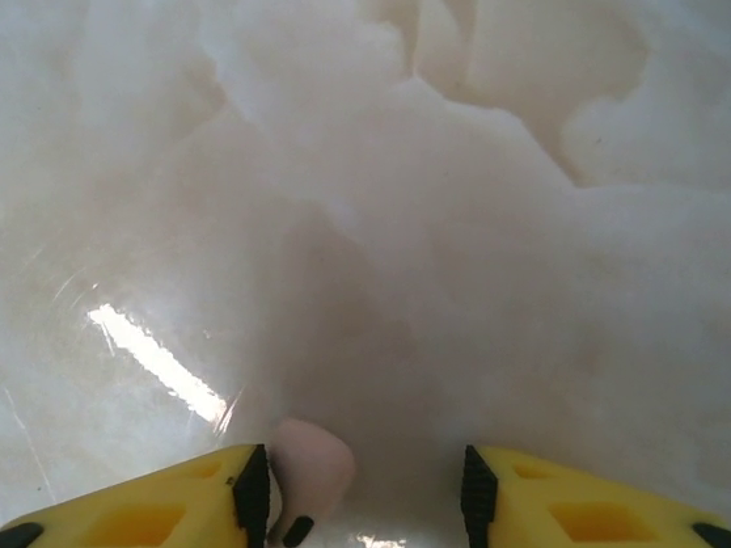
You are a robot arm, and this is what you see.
[request] Tell me the distance from the camera to the surface at (391, 206). Answer in centimeters.
[reply] 9.1
[request] Could you estimate how far the pink earbud at (309, 471) is from the camera? Answer in centimeters.
[reply] 9.6
[request] What depth would a depth sensor at the camera report for the surface at (353, 119)? Answer in centimeters.
[reply] 9.0
